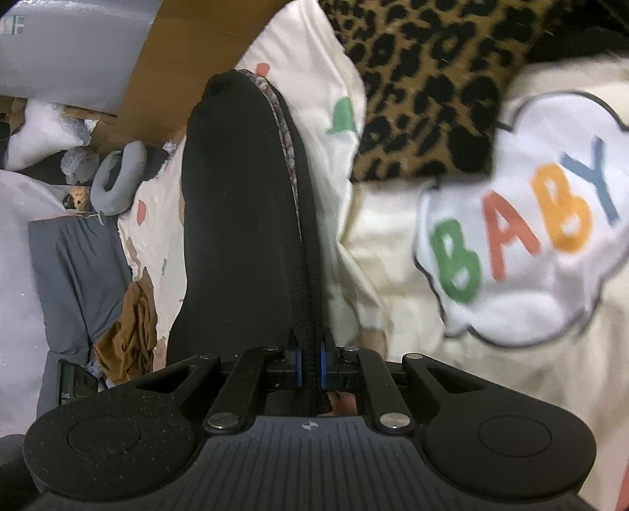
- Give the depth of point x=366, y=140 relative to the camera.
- about 7in
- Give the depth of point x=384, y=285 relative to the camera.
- about 7in
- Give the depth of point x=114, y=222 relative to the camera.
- about 34in
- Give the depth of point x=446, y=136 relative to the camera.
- about 5in
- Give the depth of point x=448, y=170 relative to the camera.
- about 6in
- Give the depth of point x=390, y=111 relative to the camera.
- about 7in
